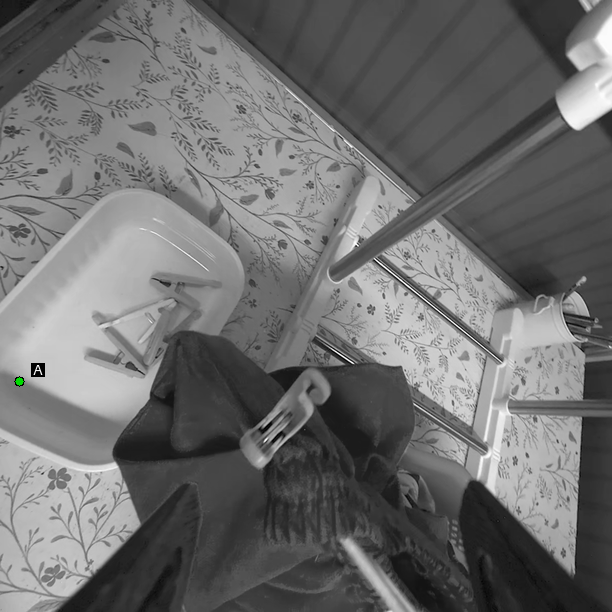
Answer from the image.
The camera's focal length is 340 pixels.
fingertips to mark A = 0.373 m
